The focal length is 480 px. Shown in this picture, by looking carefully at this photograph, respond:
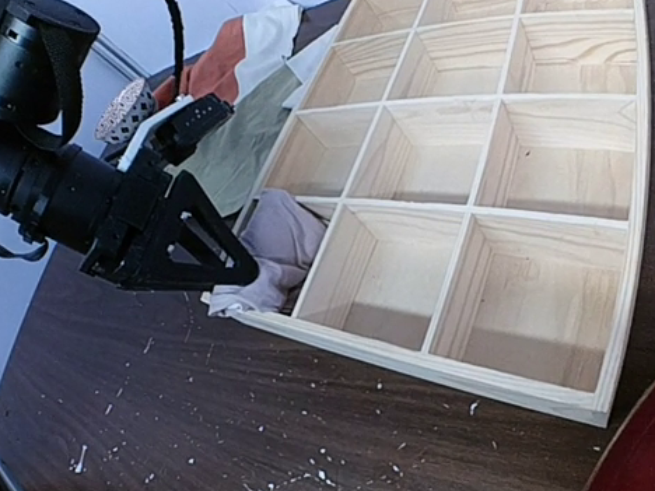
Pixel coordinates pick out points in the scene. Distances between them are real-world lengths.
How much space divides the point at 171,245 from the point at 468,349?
0.177m

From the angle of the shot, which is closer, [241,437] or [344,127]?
[241,437]

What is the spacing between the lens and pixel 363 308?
0.309 meters

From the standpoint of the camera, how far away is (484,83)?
0.344 metres

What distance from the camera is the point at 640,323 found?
0.208 meters

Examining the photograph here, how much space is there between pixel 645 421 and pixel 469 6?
14.02 inches

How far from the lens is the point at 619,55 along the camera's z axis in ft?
0.910

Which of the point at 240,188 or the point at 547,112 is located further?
the point at 240,188

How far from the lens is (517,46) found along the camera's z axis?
0.962 ft

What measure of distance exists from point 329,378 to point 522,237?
14.9cm

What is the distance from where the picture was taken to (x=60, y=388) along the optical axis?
0.489 meters

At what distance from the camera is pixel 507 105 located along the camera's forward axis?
0.895 feet

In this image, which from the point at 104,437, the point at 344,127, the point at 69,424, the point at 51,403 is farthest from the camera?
the point at 51,403

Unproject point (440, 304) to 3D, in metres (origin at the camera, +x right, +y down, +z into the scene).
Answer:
(0.055, 0.028, 0.227)

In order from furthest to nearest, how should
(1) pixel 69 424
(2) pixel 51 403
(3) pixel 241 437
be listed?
1. (2) pixel 51 403
2. (1) pixel 69 424
3. (3) pixel 241 437

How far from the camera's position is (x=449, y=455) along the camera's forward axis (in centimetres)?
23.2

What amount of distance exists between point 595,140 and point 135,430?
1.402 ft

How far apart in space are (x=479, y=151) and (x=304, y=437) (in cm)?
22.4

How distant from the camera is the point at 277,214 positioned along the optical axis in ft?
1.048

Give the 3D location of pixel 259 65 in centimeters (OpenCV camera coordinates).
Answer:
(-8.2, -22.2, 55.3)

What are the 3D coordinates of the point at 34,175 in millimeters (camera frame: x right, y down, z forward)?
(-158, -40, 222)

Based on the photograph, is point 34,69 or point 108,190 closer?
point 34,69

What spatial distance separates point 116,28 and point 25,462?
0.726 m
